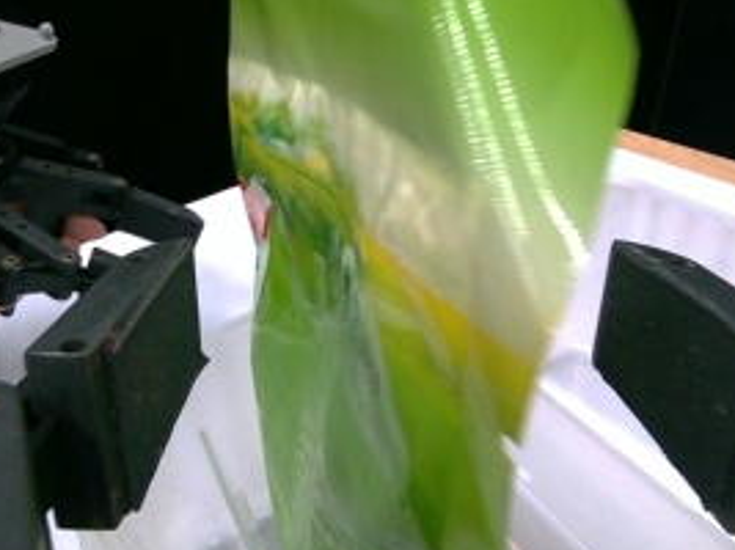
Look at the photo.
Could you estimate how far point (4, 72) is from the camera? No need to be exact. 9 inches
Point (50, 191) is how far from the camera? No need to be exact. 11 inches
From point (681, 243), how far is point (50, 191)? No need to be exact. 11 inches
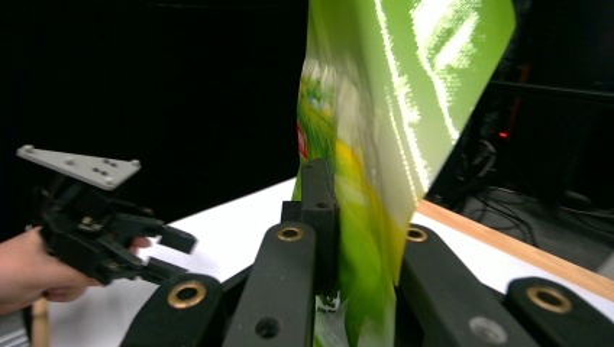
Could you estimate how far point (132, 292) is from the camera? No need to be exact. 15 inches
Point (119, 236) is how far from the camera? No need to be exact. 13 inches
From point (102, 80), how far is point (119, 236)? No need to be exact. 29 inches
